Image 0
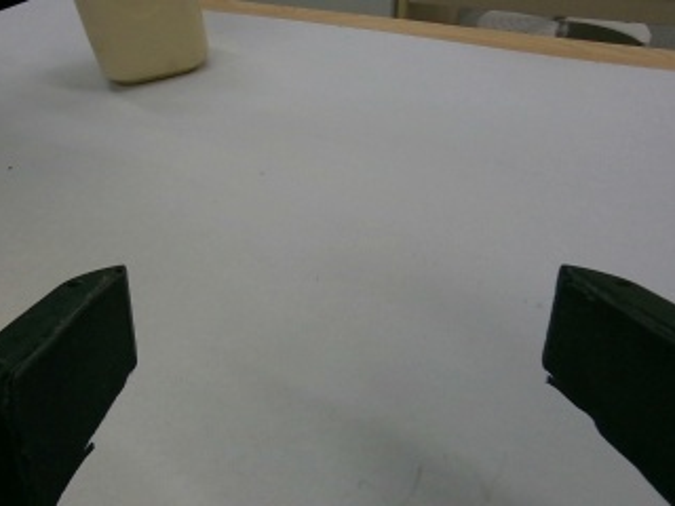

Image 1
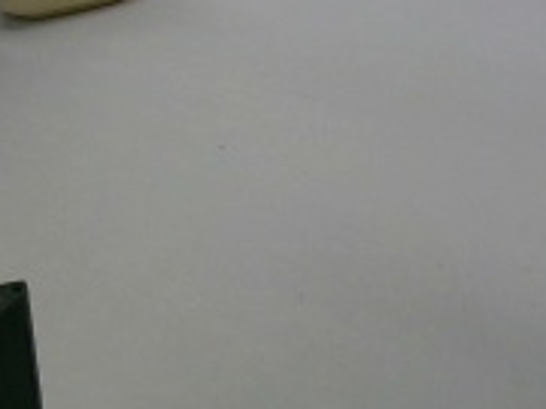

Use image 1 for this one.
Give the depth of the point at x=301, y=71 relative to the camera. 0.292 meters
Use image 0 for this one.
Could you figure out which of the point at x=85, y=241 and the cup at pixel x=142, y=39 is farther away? the cup at pixel x=142, y=39
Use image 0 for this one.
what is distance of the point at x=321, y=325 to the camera 0.172 meters
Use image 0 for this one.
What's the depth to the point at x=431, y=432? 0.143 meters
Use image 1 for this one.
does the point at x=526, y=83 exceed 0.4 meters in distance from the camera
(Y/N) N
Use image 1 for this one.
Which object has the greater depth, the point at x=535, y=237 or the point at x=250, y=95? the point at x=250, y=95
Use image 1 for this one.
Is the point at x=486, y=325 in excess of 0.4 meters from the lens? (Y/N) N
